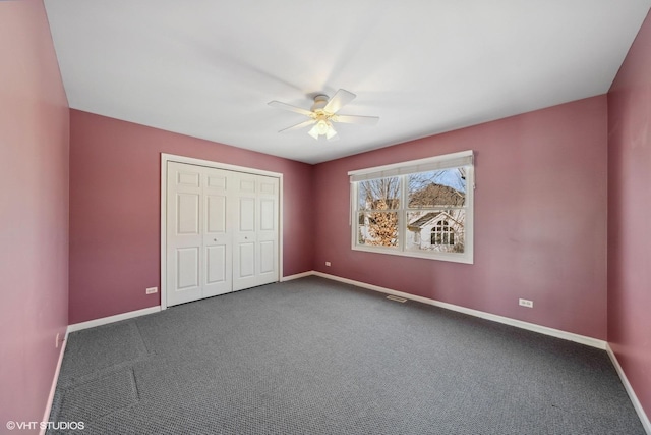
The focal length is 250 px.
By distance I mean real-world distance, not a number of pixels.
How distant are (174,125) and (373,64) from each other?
8.90ft

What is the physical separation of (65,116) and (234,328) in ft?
9.03

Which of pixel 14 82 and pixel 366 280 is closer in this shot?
pixel 14 82

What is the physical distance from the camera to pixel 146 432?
4.84ft

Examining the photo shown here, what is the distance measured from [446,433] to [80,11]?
11.0 feet

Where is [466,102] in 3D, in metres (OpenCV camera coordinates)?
(1.47, -1.20, 2.60)

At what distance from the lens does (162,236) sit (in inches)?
135

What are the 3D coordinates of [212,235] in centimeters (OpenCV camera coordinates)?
(-179, 29, 394)

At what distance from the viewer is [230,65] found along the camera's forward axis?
201 centimetres

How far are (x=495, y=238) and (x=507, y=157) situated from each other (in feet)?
3.22

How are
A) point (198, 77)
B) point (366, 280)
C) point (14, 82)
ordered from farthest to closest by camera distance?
point (366, 280), point (198, 77), point (14, 82)

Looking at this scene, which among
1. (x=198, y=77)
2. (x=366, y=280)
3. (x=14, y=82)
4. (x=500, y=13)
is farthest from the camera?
(x=366, y=280)

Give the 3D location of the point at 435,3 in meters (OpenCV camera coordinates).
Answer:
(0.64, -1.23, 1.43)

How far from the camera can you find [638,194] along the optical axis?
170 cm

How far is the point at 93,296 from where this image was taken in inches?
114

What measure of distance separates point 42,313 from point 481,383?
10.0 feet

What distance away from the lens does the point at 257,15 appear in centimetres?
153

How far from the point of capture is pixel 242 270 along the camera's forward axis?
14.2 feet

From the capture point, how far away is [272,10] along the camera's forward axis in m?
1.48

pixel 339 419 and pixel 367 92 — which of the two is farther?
pixel 367 92

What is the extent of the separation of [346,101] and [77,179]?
3.08 metres

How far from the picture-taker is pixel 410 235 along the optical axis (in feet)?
13.0

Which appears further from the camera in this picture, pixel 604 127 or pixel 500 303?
pixel 500 303
